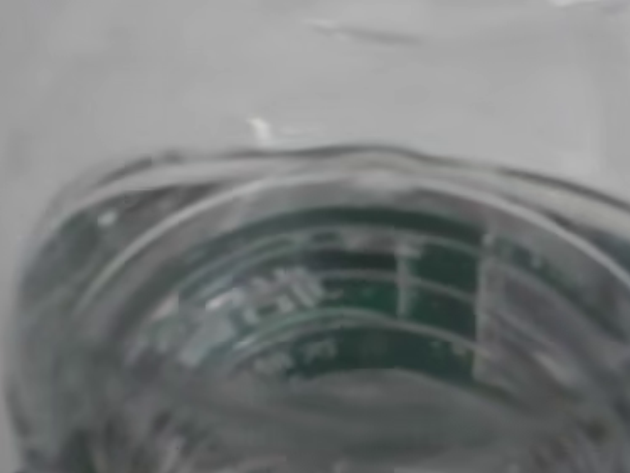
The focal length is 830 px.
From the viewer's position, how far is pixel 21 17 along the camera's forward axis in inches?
14.21

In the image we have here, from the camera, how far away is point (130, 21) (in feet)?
1.202

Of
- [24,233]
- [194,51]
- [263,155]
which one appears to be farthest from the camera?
[194,51]

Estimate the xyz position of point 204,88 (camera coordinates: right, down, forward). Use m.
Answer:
(-0.043, -0.058, 0.321)

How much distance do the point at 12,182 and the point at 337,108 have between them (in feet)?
0.400

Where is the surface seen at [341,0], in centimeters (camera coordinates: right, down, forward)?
(1.3, -11.5, 39.6)

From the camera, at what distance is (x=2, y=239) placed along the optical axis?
9.06 inches

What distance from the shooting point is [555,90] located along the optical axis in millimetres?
335

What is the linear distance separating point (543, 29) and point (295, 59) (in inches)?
4.74

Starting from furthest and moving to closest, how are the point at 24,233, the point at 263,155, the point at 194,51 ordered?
the point at 194,51 → the point at 263,155 → the point at 24,233

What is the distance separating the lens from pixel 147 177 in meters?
0.260

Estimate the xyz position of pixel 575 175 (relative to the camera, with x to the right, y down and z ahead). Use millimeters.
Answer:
(89, -21, 282)

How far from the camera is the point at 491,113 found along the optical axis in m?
0.317

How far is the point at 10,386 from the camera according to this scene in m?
0.177

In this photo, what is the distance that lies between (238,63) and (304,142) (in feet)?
0.223

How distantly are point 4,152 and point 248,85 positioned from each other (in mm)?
98

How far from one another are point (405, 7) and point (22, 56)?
175mm

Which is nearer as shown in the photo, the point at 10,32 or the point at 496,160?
the point at 496,160

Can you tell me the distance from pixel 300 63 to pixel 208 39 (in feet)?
0.143

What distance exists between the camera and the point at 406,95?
1.075 feet

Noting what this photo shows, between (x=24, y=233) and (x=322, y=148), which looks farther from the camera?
(x=322, y=148)

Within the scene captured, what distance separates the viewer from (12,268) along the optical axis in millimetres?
219
